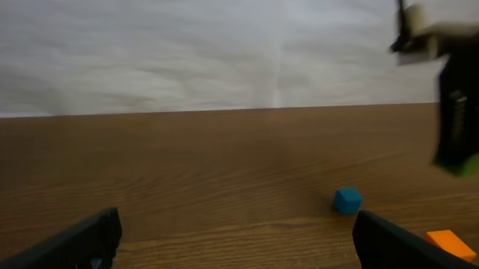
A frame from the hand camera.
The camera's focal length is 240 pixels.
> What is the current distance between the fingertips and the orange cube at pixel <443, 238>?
25.0 cm away.
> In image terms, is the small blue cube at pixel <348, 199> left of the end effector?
no
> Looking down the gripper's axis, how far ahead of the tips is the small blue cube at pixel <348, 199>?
Close to 20.0 cm.
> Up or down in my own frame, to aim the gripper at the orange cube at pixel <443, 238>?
In the gripper's frame, the vertical direction toward the orange cube at pixel <443, 238> is down.
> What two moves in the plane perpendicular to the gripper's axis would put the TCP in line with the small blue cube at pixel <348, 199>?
Shift 14.6 cm to the right and 15.6 cm down.
